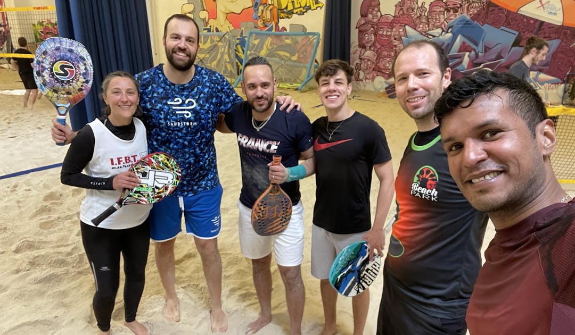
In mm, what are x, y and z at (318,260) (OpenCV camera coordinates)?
(205, 621, 2541)

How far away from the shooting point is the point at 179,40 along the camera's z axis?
8.16 feet

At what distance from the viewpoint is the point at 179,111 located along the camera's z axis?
8.30ft

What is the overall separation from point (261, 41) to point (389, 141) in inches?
219

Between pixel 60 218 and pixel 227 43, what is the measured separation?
7924mm

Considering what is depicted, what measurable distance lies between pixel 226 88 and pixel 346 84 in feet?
2.95

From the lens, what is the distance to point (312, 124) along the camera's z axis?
2562 mm

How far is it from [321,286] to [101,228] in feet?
4.89

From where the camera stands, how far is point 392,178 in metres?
2.26

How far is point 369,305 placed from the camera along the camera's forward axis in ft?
9.20

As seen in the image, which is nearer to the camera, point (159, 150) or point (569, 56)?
point (159, 150)

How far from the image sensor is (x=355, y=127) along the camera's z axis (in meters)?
2.25

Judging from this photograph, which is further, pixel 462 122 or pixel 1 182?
pixel 1 182

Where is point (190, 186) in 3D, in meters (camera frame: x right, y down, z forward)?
(-0.69, 0.14, 2.68)

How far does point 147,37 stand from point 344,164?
370 centimetres

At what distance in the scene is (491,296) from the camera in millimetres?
982

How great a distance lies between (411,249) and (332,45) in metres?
8.98

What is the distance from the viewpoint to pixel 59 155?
593cm

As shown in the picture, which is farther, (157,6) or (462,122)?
(157,6)

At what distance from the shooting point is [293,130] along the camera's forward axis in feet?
7.94

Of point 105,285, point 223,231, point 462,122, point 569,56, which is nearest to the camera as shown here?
point 462,122

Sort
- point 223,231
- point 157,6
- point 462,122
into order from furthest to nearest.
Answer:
point 157,6 → point 223,231 → point 462,122

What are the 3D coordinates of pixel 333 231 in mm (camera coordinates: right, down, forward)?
(284, 400, 2369)
